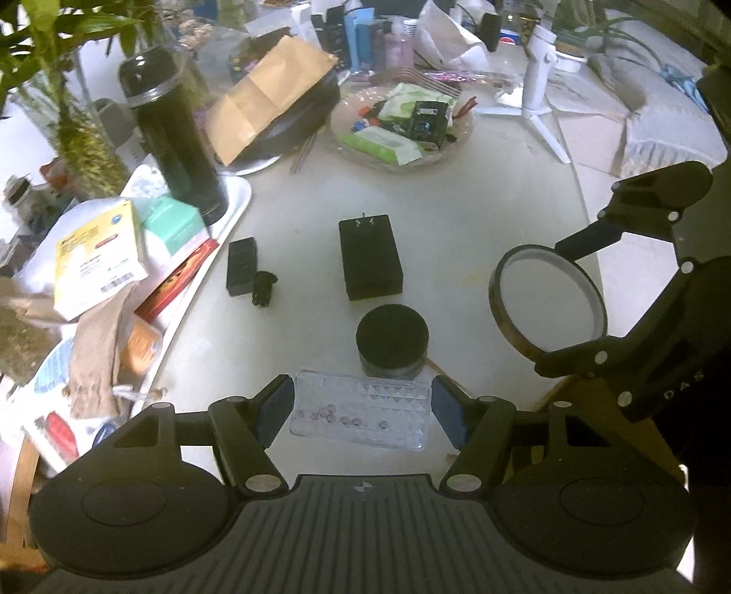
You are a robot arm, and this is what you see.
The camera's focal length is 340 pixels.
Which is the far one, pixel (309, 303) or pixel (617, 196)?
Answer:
Pixel (309, 303)
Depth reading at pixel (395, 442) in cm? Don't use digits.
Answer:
Fifteen centimetres
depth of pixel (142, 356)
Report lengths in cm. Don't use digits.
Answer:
Twenty-seven centimetres
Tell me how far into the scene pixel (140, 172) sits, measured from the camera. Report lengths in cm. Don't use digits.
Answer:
Thirty-three centimetres
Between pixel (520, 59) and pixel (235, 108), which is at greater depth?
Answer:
Pixel (520, 59)
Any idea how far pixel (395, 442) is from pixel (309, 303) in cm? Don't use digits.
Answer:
Twenty-one centimetres
